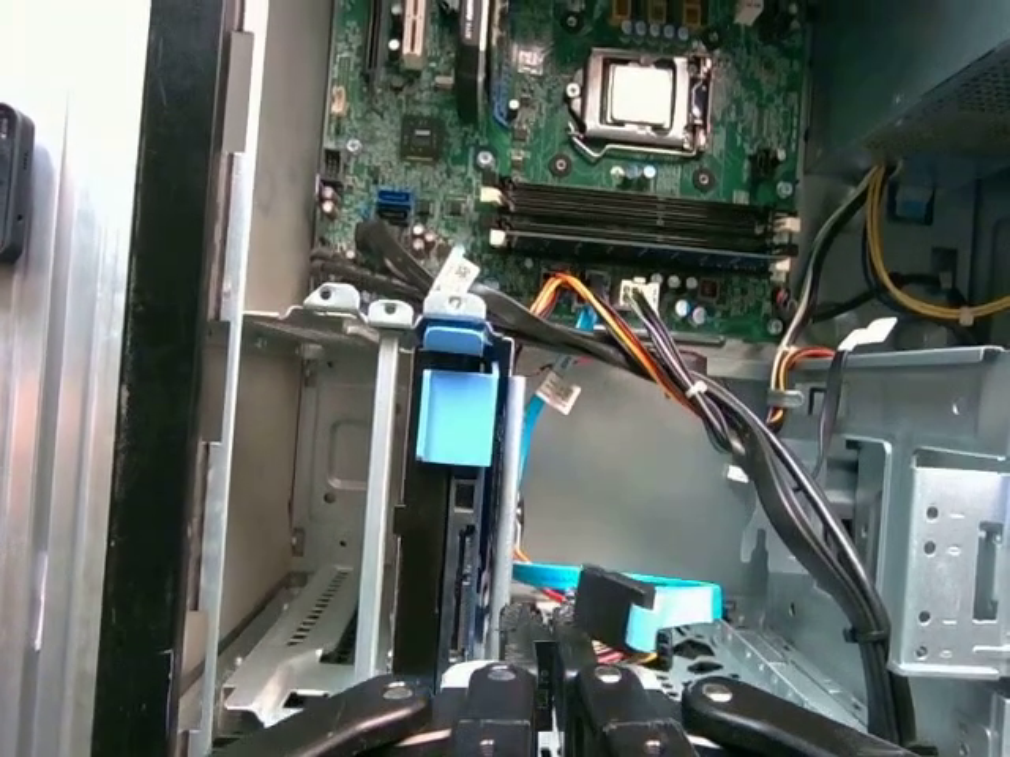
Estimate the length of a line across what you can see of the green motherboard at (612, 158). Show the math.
Actual size ≈ 24.4 cm
Edge pixels: (323, 135), (795, 174)
Size in the image = √((795 − 323)² + (174 − 135)²) = 474 px
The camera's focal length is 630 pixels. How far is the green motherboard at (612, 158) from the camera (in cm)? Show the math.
Distance from the camera = focal length × actual size ÷ size in the image = 630 × 24.4 ÷ 474 = 32.4 cm
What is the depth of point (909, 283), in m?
0.338
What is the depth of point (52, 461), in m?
0.320
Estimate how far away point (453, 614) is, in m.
0.181
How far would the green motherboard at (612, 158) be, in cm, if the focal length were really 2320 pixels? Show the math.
Distance from the camera = focal length × actual size ÷ size in the image = 2320 × 24.4 ÷ 474 = 119.4 cm
